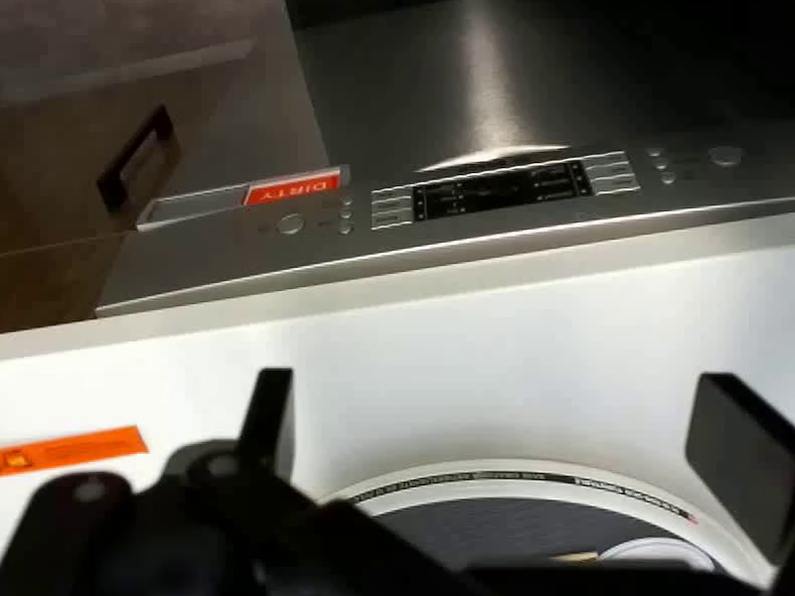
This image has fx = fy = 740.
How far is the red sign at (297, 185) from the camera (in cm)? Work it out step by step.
Actual size ≈ 7.8 cm
Endpoints: (246, 195), (340, 177)
Apparent size = √((340 - 246)² + (195 - 177)²) = 96 px
Distance from the camera = focal length × actual size / apparent size = 740 × 7.8 / 96 = 60.1 cm
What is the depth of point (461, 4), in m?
1.054
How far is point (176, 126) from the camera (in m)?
0.910
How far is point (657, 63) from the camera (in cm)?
67.8
